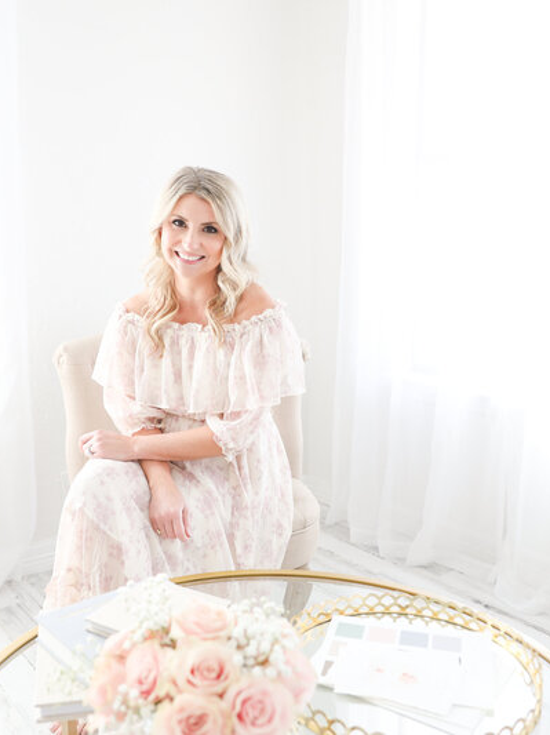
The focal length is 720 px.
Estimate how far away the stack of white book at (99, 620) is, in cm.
102.0
